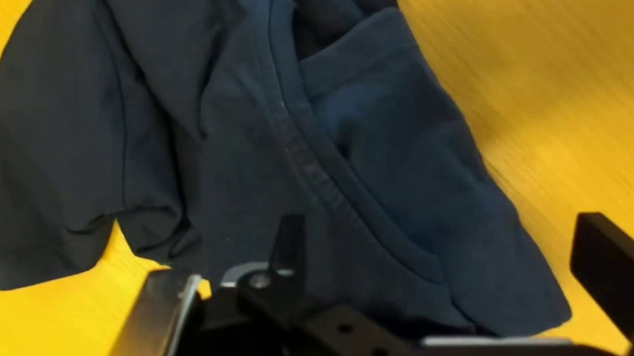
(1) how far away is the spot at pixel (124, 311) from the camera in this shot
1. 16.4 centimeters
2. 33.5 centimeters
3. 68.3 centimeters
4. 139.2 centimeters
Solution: 2. 33.5 centimeters
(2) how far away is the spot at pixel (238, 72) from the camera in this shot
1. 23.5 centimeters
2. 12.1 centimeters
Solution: 1. 23.5 centimeters
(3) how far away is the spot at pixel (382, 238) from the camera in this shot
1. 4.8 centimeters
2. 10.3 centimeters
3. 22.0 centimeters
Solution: 3. 22.0 centimeters
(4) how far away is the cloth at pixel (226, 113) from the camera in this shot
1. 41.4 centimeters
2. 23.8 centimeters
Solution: 2. 23.8 centimeters
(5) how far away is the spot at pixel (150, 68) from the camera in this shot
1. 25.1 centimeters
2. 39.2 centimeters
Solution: 1. 25.1 centimeters
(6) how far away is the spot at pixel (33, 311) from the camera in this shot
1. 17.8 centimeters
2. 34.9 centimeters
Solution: 2. 34.9 centimeters
